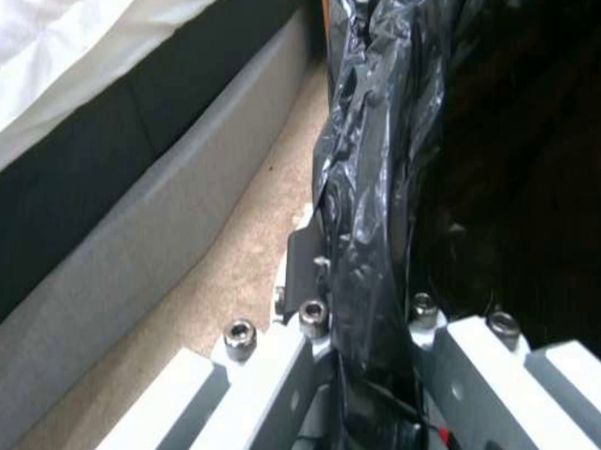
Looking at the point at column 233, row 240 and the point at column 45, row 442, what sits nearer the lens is the point at column 45, row 442.
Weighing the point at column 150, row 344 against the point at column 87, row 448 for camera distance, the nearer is the point at column 87, row 448.
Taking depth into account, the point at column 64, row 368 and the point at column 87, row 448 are 0.11 m apart.
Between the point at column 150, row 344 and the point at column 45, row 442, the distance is 0.18 m.
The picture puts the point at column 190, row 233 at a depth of 0.68 m.
